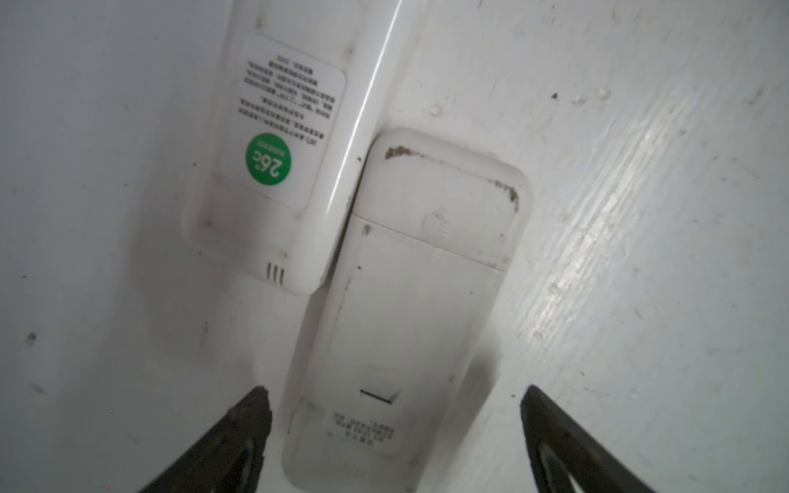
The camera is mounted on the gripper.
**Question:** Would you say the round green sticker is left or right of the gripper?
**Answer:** Left

